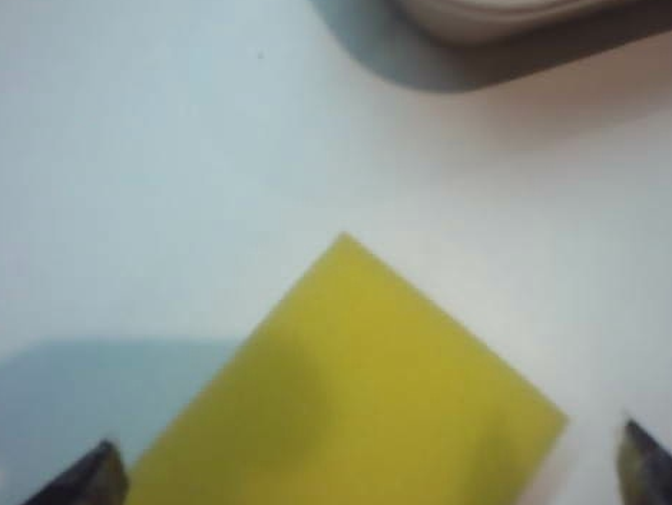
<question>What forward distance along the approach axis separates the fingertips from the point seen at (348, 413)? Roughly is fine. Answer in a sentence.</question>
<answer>Projected onto the approach axis, the distance from the fingertips to the point seen at (348, 413) comes to 0.04 m.</answer>
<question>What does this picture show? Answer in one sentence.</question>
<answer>It is a blurry close-up of a flat yellow rectangular item on a white surface, with part of a pale rounded object at the top edge.</answer>
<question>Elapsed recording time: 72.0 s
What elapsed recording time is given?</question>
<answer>72.0 s</answer>
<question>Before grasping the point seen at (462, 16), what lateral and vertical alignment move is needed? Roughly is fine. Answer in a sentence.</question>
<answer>Relative to where the gripper currently aims, the point seen at (462, 16) lies 0.02 m to the right and 0.04 m up.</answer>
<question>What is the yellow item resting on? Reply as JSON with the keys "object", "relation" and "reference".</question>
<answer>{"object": "yellow item", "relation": "on", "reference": "white surface"}</answer>
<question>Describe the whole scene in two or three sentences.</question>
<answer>A plain yellow item with straight edges lies at an angle on a white surface, partly cut off by the bottom of the photo. Part of a pale object with a rounded corner is at the top right, casting a grey shadow. Dark, blurry tips show at the lower left and lower right edges, and a soft shadow falls across the lower left.</answer>
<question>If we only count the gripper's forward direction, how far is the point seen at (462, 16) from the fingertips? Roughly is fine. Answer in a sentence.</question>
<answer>Along where the gripper points, the separation between its tips and the point seen at (462, 16) is 0.11 m.</answer>
